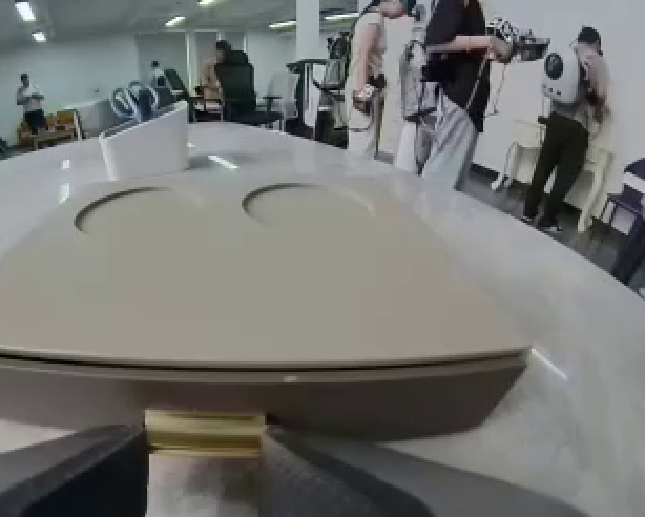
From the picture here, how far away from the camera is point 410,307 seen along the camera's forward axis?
128mm

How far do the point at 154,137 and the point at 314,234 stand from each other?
321mm

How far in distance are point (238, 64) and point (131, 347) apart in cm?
379.4

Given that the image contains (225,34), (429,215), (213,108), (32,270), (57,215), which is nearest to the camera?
(32,270)

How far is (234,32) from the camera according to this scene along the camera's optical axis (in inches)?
219.47

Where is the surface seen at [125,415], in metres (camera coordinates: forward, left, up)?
(0.089, 0.067, -0.058)

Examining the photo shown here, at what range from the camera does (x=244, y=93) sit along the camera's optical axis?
3.23 m

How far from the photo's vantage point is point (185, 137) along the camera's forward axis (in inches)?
15.16

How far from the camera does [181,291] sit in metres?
0.11

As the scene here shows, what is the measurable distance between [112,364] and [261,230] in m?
0.09

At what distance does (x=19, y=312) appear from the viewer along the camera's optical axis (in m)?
0.08

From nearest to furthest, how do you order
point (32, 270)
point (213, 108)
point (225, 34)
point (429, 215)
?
point (32, 270) < point (429, 215) < point (213, 108) < point (225, 34)

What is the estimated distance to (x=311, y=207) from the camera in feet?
0.56

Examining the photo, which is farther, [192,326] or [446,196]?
[446,196]

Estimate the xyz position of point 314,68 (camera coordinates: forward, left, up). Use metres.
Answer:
(3.476, -0.016, 2.200)

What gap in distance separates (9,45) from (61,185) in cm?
721.8

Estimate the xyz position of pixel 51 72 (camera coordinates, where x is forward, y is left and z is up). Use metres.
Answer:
(3.988, 4.761, 3.746)

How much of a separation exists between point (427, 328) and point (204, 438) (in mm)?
90

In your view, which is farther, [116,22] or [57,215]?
[116,22]

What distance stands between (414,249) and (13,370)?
179 mm

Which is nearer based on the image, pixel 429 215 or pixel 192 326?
pixel 192 326

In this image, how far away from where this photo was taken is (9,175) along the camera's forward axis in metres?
0.38

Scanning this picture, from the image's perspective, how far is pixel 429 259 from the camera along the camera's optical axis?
15.4 centimetres
